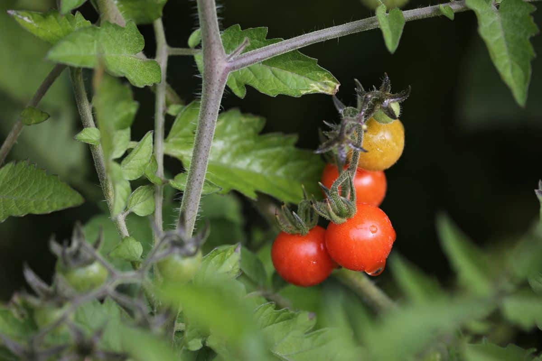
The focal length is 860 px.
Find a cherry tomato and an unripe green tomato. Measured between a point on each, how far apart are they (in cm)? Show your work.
Cherry tomato: pixel (361, 240), depth ≈ 27.1 cm
Unripe green tomato: pixel (84, 276), depth ≈ 21.5 cm
Gap in the image plane ≈ 7.5 cm
Depth gap = 27.1 - 21.5 = 5.6 cm
Straight-line distance = sqrt(gap in the image plane^2 + depth gap^2) = sqrt(7.5^2 + 5.6^2) = 9.4 cm
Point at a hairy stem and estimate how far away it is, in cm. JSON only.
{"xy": [159, 122], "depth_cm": 29.0}
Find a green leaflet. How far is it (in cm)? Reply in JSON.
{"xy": [248, 156], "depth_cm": 31.3}
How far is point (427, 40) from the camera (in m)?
0.409
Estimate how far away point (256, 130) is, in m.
0.316
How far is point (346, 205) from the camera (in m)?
0.273
